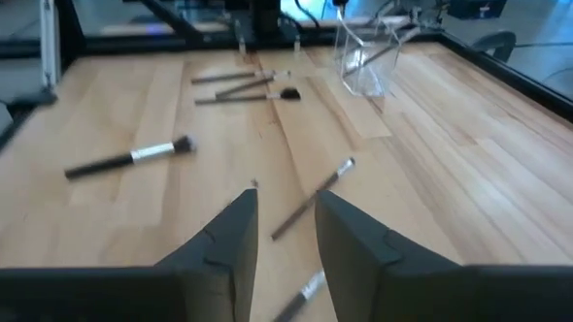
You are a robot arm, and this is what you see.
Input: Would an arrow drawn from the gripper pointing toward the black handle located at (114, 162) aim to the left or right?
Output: Left
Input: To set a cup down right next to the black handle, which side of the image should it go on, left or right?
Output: Left
